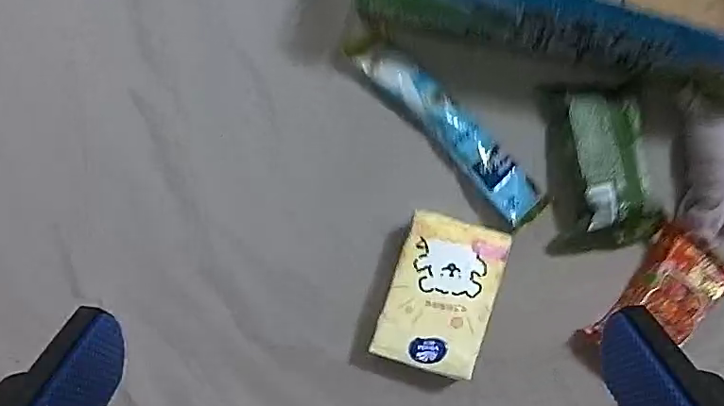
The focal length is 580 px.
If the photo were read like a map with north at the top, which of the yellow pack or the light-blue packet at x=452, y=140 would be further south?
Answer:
The yellow pack.
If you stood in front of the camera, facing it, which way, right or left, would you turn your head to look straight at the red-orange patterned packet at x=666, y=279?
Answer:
Left.
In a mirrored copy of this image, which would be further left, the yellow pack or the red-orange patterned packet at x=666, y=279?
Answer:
The red-orange patterned packet.
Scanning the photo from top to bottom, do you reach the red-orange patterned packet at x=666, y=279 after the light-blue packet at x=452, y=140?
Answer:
Yes.
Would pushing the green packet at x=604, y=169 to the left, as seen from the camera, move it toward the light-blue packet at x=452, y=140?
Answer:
Yes.
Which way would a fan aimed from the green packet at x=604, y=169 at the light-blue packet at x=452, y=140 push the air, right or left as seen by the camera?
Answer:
Left.
